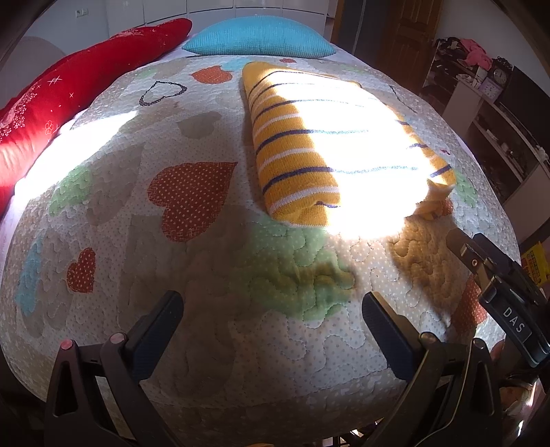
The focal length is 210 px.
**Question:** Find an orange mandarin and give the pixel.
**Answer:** not visible

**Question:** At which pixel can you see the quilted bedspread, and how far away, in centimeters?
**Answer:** column 193, row 281, 14.0 cm

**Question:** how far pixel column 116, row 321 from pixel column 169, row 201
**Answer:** 11.6 cm

